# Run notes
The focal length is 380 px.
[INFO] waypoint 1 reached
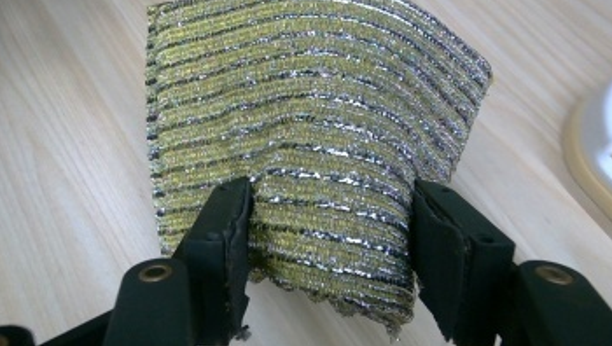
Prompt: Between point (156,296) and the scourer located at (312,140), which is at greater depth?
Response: scourer located at (312,140)

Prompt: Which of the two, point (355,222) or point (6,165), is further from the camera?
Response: point (6,165)

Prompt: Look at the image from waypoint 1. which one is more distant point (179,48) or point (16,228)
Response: point (16,228)

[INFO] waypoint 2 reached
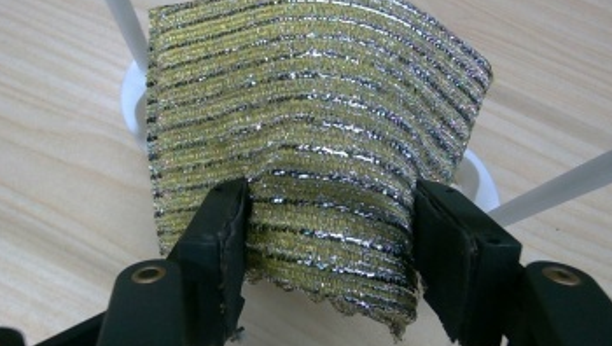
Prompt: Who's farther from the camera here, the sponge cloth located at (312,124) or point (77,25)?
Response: point (77,25)

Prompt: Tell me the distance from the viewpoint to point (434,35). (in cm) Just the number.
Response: 11.1

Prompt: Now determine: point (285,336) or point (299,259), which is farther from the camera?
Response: point (285,336)

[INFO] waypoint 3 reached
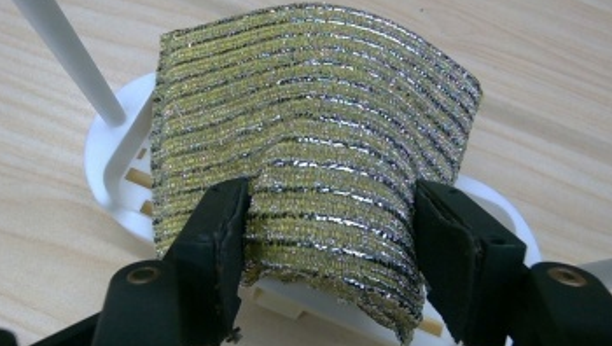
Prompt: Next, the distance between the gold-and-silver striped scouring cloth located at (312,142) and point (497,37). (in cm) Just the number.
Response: 17.1

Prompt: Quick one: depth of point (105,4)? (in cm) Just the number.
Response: 18.7

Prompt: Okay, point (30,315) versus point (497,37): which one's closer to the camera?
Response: point (30,315)

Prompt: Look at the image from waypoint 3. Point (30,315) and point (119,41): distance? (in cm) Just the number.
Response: 12.4

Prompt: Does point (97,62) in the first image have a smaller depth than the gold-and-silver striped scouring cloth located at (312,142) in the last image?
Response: no

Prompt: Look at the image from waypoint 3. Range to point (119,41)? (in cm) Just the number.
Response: 18.0

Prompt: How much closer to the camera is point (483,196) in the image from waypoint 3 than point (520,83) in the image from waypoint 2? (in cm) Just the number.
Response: 7.8

